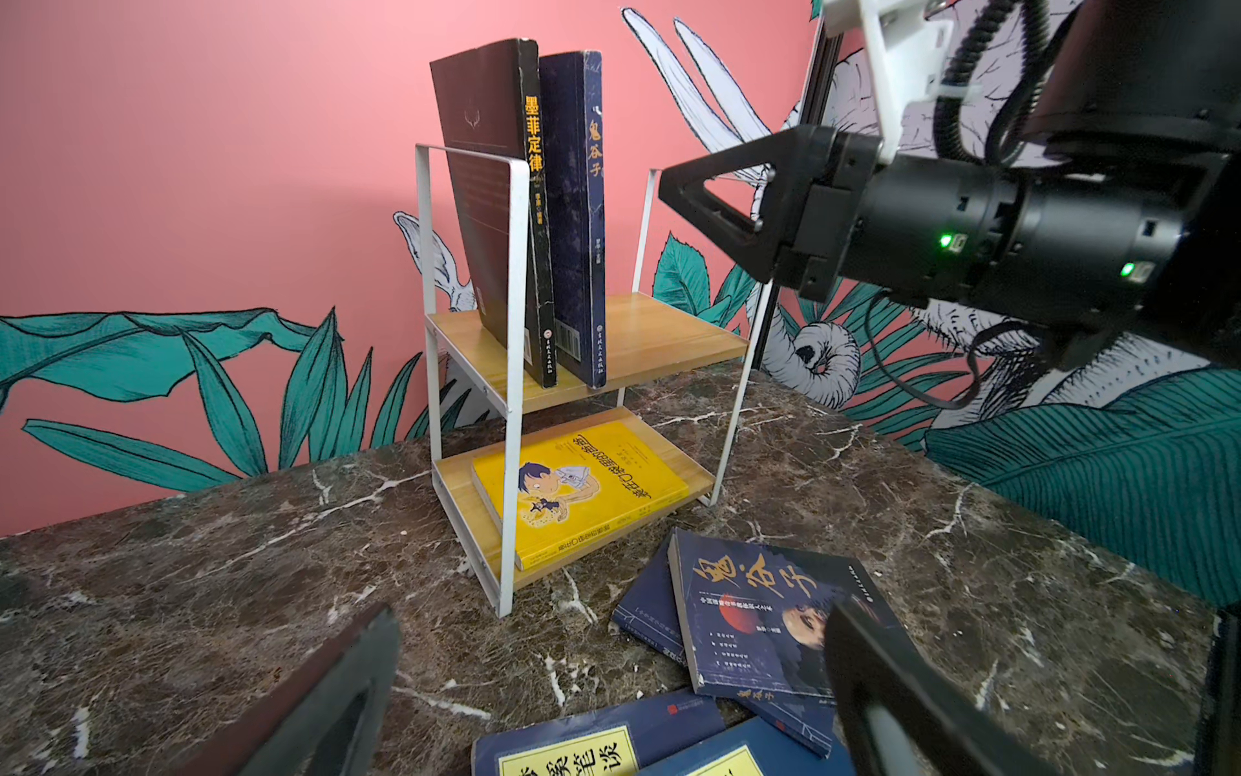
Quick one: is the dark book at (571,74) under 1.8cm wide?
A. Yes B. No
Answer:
B. No
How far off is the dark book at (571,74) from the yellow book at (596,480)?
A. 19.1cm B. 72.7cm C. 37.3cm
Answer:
C. 37.3cm
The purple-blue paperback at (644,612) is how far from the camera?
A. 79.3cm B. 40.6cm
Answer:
B. 40.6cm
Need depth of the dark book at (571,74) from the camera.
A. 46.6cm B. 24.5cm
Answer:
B. 24.5cm
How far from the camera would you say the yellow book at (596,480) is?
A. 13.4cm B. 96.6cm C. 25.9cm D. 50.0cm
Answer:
D. 50.0cm
